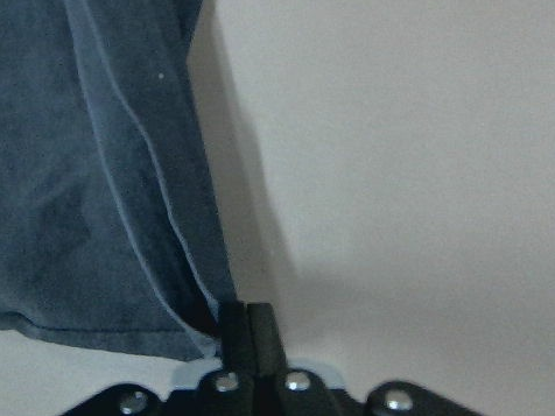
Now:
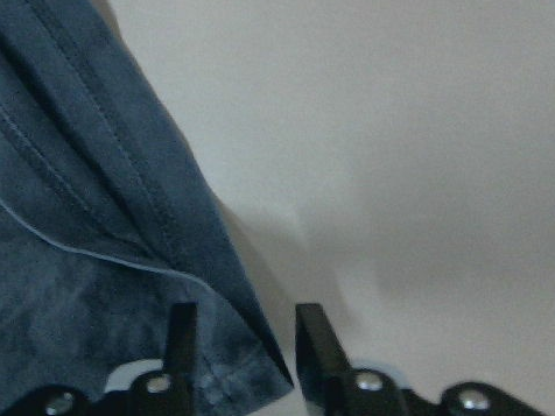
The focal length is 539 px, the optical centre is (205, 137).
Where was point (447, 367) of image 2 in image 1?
out of view
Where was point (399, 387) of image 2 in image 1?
on the gripper
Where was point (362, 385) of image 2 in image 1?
on the gripper
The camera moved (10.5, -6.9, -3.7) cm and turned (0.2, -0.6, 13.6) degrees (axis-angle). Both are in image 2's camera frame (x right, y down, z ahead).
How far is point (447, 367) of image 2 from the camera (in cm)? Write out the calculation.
Match in image 1: out of view, so can't triangulate
Estimated depth ≈ 17.8 cm
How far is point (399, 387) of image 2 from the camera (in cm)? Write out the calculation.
Match in image 1: it moves with the camera, so can't triangulate
Estimated depth ≈ 10.6 cm
